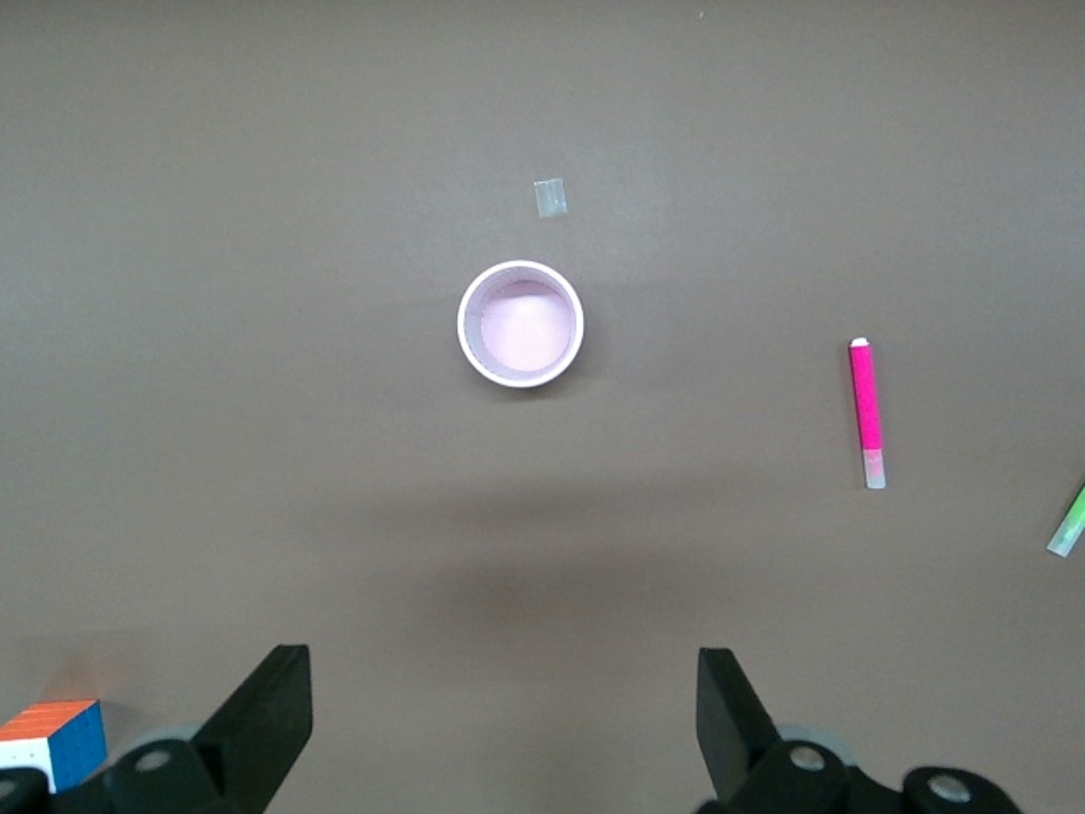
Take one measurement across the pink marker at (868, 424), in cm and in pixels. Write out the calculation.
Physical span ≈ 13.3 cm
Endpoints: (859, 338), (876, 488)
Apparent span = √((876 − 859)² + (488 − 338)²) = 151 px
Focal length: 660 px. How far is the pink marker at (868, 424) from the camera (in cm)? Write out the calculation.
Distance from the camera = focal length × physical span / apparent span = 660 × 13.3 / 151 = 58.1 cm
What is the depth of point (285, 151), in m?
0.55
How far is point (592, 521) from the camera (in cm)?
58.4
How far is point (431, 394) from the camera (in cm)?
57.3
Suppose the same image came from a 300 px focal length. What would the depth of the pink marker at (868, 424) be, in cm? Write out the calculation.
Distance from the camera = focal length × physical span / apparent span = 300 × 13.3 / 151 = 26.4 cm
